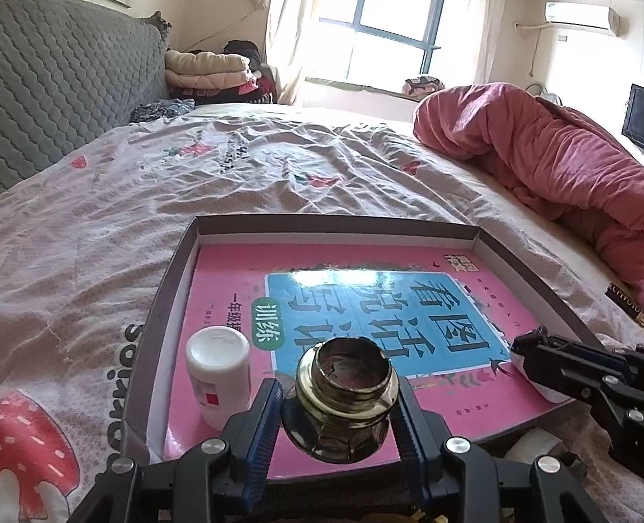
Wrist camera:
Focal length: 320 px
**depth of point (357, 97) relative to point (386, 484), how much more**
254.5 cm

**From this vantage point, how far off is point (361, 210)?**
39.1 cm

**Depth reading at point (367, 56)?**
291.2 cm

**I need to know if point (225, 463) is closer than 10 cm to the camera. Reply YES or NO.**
YES

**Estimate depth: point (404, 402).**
9.2 cm

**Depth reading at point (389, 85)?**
296.0 cm

